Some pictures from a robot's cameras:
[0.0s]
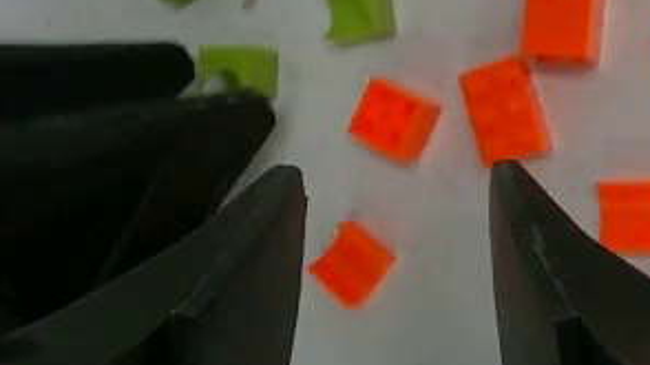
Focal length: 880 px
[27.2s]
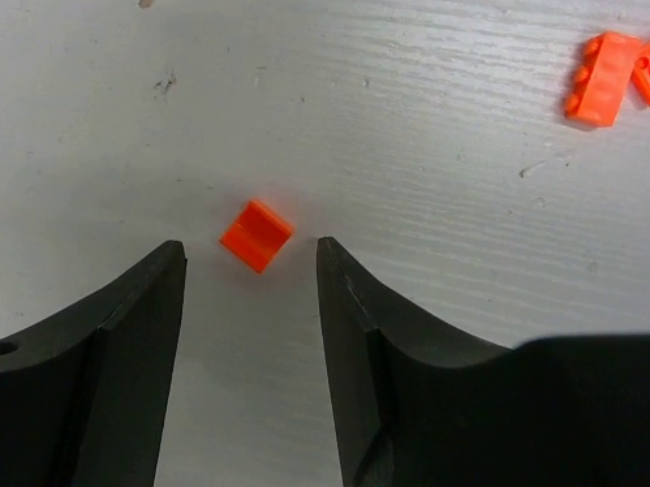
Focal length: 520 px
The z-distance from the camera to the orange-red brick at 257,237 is 15.4 centimeters.
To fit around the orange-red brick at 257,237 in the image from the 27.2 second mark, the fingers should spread 1.6 centimeters.
